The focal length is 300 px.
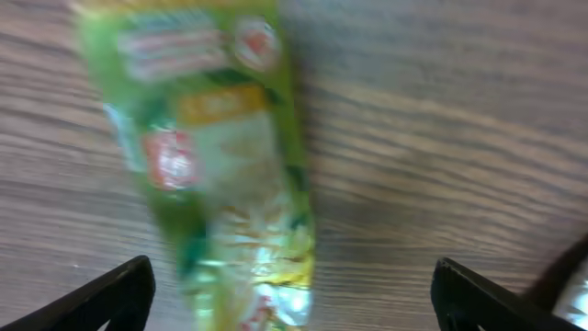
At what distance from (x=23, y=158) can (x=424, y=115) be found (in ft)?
0.604

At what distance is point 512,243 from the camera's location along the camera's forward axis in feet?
0.532

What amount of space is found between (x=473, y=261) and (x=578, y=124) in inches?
3.35

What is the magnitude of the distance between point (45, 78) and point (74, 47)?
0.063ft

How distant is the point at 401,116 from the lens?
137mm

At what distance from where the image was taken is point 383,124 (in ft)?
0.451

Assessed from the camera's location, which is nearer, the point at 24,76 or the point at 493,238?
the point at 24,76

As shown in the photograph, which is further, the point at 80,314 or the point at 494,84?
the point at 494,84

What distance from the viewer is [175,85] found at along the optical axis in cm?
10.3

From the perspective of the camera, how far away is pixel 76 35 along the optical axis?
0.119 m

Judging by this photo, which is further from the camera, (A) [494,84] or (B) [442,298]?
(A) [494,84]

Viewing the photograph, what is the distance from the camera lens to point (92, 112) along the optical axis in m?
0.129

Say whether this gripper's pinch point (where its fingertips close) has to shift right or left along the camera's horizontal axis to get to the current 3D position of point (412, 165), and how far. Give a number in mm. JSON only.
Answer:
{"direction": "right", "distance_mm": 59}

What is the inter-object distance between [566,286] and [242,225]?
184 mm

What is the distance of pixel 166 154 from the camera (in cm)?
10.8

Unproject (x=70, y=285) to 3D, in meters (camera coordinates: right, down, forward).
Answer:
(-0.118, 0.065, 0.157)

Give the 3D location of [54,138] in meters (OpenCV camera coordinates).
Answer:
(-0.106, -0.012, 0.132)

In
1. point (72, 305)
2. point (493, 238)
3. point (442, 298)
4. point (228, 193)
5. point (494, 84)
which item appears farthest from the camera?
point (493, 238)

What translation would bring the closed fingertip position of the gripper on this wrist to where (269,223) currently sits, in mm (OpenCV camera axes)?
(-9, -10, 27)

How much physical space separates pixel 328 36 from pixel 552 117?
0.375ft

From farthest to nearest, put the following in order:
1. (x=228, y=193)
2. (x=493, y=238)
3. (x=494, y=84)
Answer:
1. (x=493, y=238)
2. (x=494, y=84)
3. (x=228, y=193)

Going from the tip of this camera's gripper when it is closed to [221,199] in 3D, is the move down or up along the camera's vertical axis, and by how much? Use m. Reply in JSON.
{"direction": "up", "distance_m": 0.022}

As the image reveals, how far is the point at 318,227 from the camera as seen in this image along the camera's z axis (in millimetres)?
153

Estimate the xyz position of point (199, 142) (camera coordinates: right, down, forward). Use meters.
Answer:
(-0.033, -0.008, 0.107)

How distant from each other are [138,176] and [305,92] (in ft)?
0.285

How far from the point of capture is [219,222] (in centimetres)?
11.7

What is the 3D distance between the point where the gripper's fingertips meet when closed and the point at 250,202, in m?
0.034
